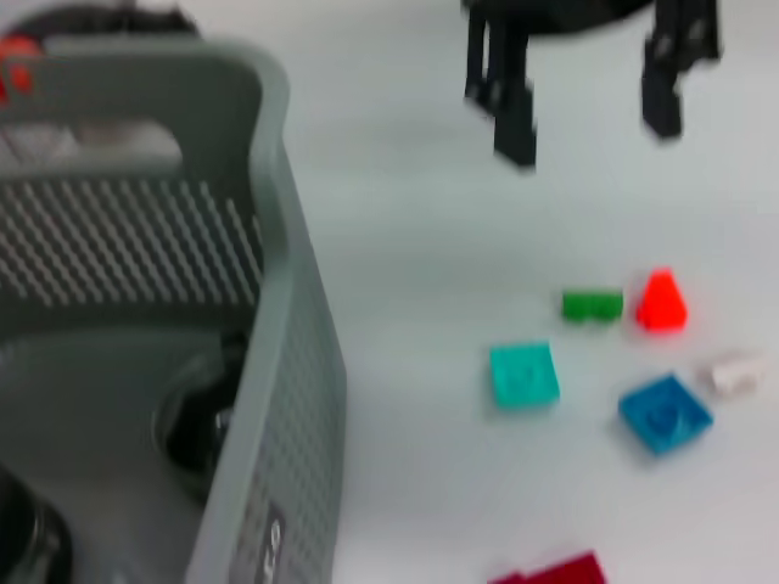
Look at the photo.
Pushing the green block located at (582, 304) to the small black label moves it, in depth from the camera, closer
The small black label, as compared with the green block located at (582, 304), is found further to the left in the image.
To reach the small black label, the blue block located at (661, 413) would have to move horizontally in the image, toward the left.
Toward the blue block located at (661, 413), the green block located at (582, 304) must move in the image in this vertical direction: down.
Toward the green block located at (582, 304), the small black label must move in the image in this vertical direction: up.
